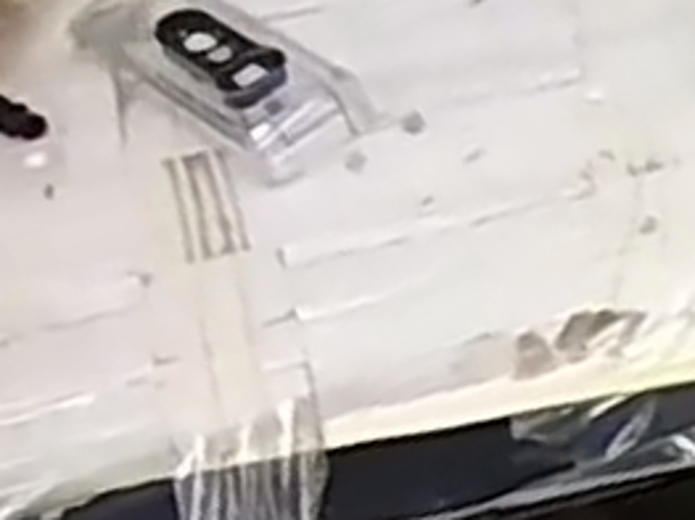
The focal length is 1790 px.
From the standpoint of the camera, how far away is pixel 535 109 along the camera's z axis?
0.545 meters

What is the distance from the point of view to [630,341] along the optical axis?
48.1 centimetres

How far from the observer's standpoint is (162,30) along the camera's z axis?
1.892ft

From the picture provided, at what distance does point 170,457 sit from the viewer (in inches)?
18.44

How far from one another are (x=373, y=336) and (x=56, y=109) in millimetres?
143

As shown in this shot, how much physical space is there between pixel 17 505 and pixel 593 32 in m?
0.239

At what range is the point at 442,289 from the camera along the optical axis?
0.499m

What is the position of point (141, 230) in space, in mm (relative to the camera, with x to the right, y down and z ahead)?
(-60, -9, 524)

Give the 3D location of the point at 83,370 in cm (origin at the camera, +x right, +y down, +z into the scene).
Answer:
(-7.1, 3.0, 48.8)

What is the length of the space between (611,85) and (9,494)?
8.74 inches

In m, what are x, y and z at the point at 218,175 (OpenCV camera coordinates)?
(-0.039, -0.026, 0.540)

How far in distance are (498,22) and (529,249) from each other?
109 mm

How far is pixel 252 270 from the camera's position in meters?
0.510

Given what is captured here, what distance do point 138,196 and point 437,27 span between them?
0.117 m

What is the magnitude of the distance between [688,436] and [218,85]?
18.9cm

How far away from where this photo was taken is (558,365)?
0.478m

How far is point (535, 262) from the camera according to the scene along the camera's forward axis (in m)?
0.499

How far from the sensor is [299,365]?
1.573ft

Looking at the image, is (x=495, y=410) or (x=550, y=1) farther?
(x=550, y=1)
